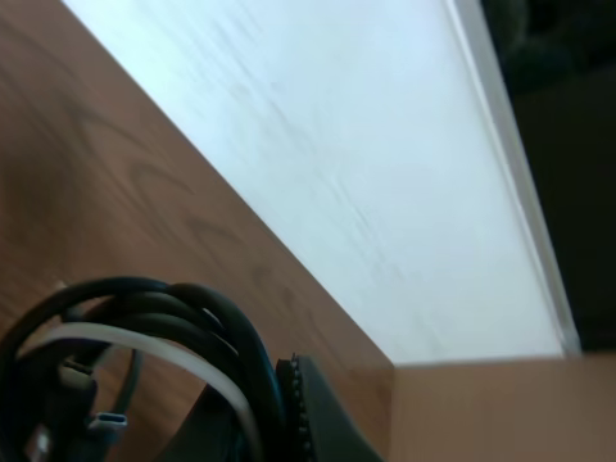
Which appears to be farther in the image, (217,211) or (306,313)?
(306,313)

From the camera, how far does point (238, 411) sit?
7.1 cm

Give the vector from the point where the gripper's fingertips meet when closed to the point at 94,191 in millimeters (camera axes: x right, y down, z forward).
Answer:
(-221, -76, 334)

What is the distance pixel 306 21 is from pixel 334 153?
0.578ft

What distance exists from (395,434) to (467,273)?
443 mm

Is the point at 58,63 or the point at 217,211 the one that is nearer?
the point at 58,63

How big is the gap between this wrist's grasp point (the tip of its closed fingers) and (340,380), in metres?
0.755

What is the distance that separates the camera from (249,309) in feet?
2.016

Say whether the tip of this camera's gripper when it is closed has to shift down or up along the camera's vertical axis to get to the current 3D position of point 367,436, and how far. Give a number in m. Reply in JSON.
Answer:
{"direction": "down", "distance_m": 0.383}

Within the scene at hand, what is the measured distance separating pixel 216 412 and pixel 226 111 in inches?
19.77

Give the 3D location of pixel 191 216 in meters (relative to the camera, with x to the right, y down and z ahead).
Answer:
(-0.157, -0.020, 0.550)

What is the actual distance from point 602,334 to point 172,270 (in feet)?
2.811

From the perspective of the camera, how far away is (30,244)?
36.0 cm

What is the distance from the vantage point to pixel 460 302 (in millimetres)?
787

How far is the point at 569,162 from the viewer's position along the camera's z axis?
63.7cm

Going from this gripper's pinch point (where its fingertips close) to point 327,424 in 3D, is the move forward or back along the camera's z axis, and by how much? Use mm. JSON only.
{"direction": "back", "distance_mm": 29}

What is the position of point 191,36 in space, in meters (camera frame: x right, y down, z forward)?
(-0.130, -0.217, 0.454)

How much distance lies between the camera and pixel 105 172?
0.447 metres

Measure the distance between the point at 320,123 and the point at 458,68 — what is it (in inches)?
6.48

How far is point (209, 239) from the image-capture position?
0.571 metres

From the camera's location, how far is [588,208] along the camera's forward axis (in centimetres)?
69.4

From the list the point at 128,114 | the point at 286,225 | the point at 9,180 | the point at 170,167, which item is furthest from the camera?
the point at 286,225

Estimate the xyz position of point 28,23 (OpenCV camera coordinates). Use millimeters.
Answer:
(-287, -214, 401)

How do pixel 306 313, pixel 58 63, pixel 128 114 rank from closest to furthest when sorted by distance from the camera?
pixel 58 63, pixel 128 114, pixel 306 313

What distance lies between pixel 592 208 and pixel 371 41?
0.486 metres

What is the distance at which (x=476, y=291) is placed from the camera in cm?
75.4

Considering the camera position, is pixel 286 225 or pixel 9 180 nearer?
pixel 9 180
